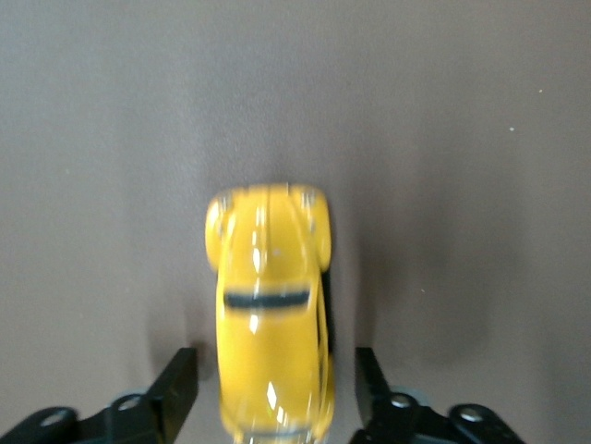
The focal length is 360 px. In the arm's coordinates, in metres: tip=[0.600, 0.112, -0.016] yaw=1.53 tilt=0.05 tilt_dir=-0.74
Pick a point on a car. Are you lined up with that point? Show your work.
Car: at (270, 306)
Going straight down, the gripper lands at: (275, 361)
Gap right in the image ≈ 0.002 m
Gap up in the image ≈ 0.039 m
Image right, in the arm's axes = (cos(yaw), sin(yaw)) = (cos(1.53), sin(1.53)) = (0.041, 0.999)
Image up, in the arm's axes = (-sin(yaw), cos(yaw)) = (-0.999, 0.041)
Move = gap right · image right + gap up · image up = 0.002 · (0.041, 0.999) + 0.039 · (-0.999, 0.041) = (-0.039, 0.004) m
Target = tip + move = (0.600, 0.112) + (-0.039, 0.004) = (0.561, 0.116) m
Length of the move = √((-0.039)² + 0.004²) = 0.039 m
Lined up (within 0.02 m)? 0.039 ≥ 0.02, so no
